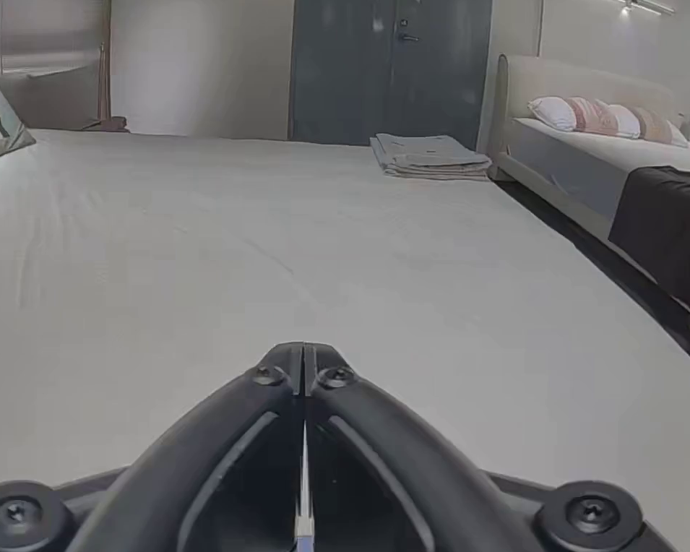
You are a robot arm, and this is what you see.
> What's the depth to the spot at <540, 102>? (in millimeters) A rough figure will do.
~2450 mm
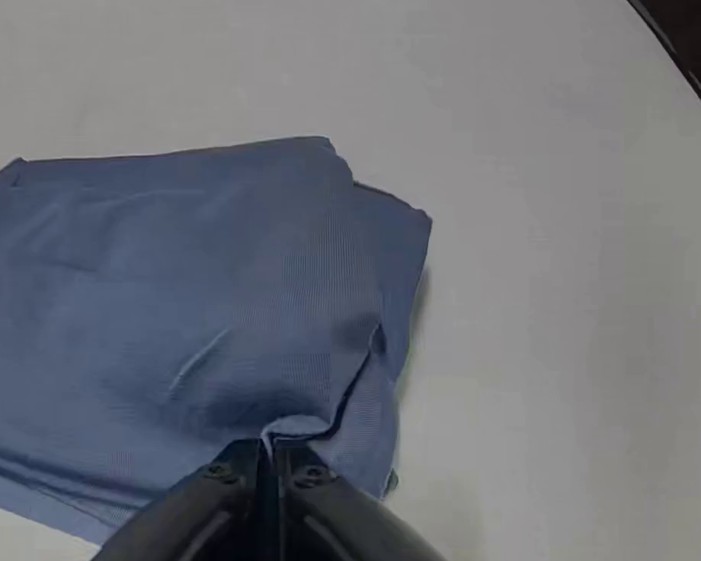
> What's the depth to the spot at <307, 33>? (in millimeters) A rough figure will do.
~242 mm
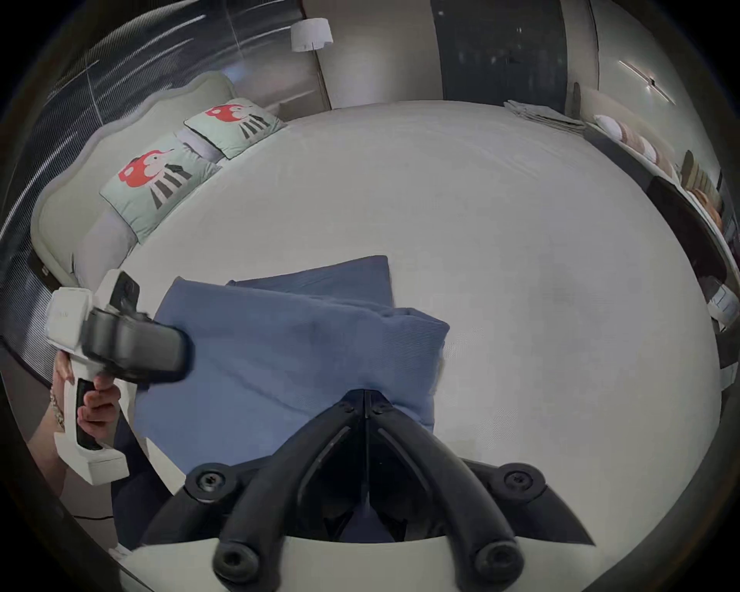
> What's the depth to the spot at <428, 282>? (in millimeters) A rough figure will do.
~161 mm
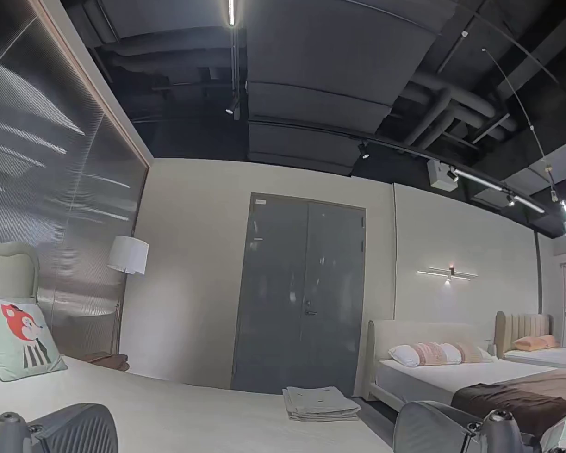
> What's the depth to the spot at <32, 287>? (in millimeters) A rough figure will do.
~1130 mm
